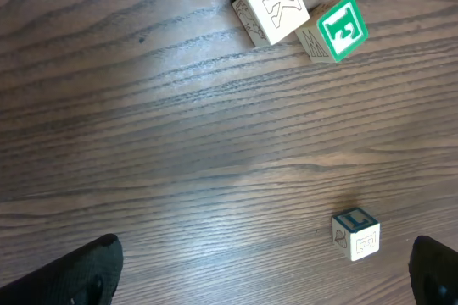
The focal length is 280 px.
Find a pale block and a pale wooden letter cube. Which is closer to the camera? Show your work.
Pale block: pixel (333, 33), depth ≈ 16.8 cm
Pale wooden letter cube: pixel (356, 228), depth ≈ 23.5 cm
Comparison: 16.8 < 23.5
Closer: pale block
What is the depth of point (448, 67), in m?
0.25
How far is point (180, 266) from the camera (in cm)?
21.4
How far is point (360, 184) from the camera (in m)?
0.26
